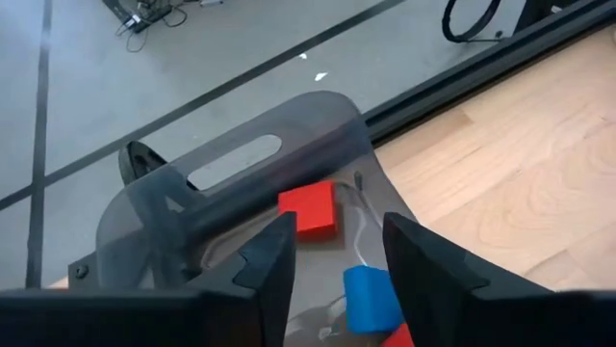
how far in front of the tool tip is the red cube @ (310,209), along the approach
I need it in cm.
7.7 cm.
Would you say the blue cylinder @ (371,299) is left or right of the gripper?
Right.
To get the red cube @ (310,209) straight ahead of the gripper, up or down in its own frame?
Down.
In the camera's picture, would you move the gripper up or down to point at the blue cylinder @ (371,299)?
Down.
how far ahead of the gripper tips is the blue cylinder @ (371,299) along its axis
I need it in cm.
2.8 cm.
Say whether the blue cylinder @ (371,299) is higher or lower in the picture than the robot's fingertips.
Lower.
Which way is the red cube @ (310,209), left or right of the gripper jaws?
Left.
